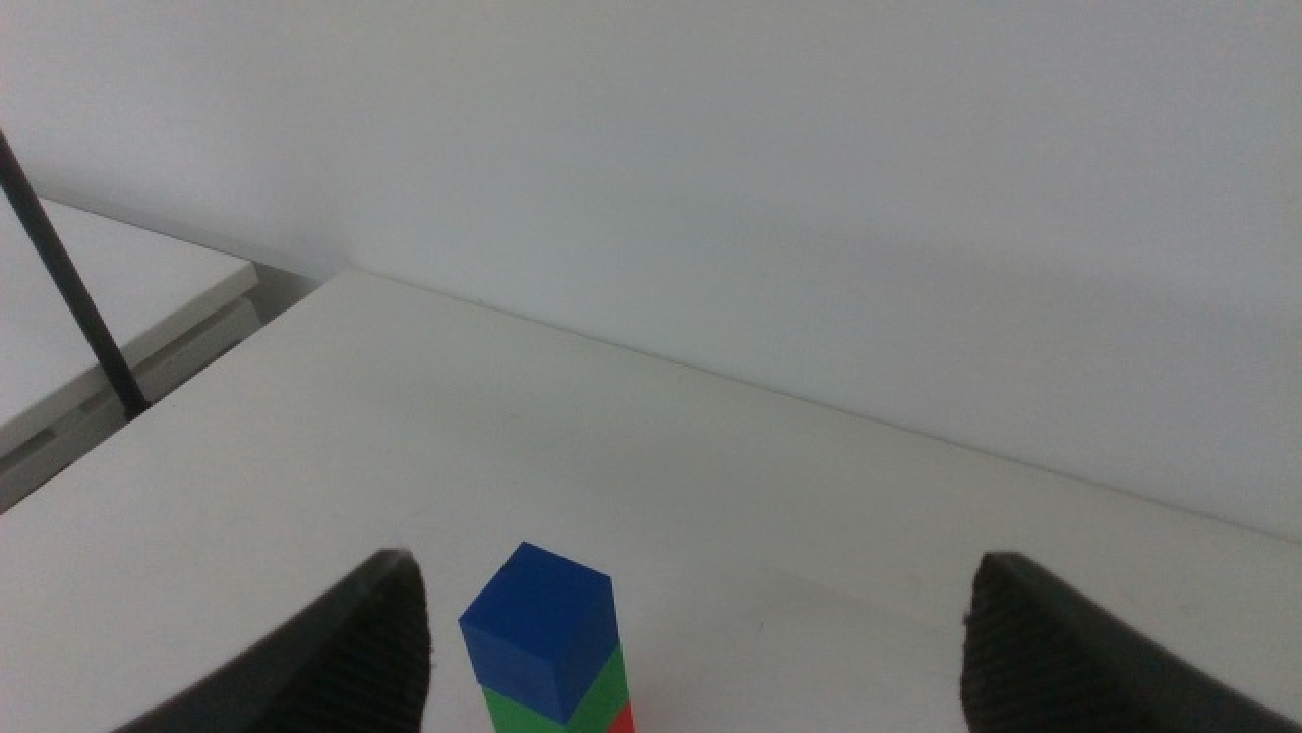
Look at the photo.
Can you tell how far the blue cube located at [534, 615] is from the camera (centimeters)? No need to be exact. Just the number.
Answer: 39
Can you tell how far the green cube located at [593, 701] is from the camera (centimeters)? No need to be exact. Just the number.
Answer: 42
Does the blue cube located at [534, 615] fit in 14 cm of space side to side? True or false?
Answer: true
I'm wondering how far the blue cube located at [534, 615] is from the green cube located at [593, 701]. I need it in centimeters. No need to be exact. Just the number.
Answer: 6
